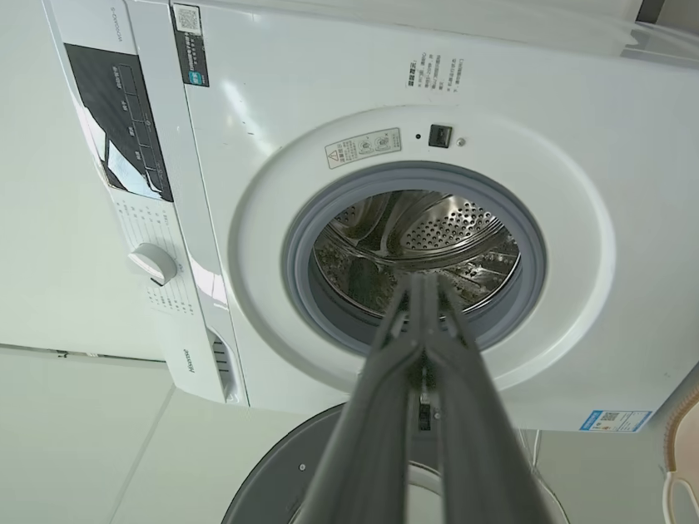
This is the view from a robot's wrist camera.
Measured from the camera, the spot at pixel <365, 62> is 0.36m away.
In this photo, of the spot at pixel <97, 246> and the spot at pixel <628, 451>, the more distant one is the spot at pixel <97, 246>.
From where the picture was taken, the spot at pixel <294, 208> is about 0.49m away.
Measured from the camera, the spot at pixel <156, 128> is 0.44m away.
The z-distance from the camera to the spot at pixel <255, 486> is 0.59m.
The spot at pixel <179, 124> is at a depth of 0.43m.
